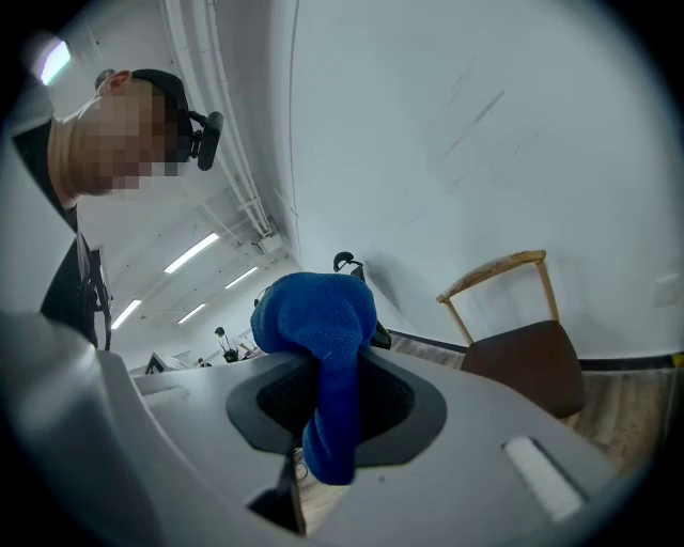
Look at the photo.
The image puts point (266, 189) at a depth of 298 cm.
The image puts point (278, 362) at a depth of 7 cm.
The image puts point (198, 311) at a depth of 473 cm.
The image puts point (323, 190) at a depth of 131 cm.
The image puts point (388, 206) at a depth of 83 cm.
